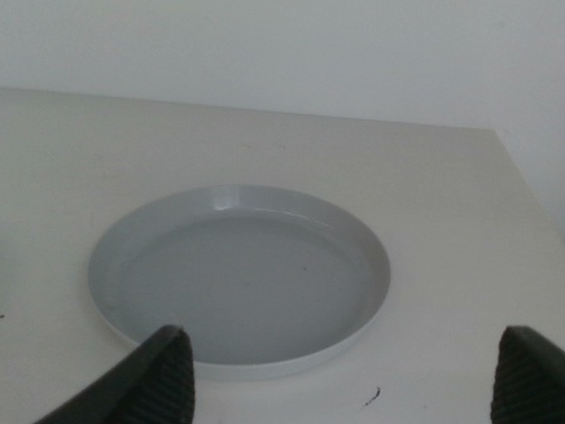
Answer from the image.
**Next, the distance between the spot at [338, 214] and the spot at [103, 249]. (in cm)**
~16.7 cm.

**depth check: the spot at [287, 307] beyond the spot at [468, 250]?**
No.

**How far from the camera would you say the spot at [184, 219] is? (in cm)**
~44.4 cm.

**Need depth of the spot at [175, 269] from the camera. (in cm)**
~39.8 cm.

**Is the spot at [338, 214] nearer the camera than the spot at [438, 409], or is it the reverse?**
The spot at [438, 409].

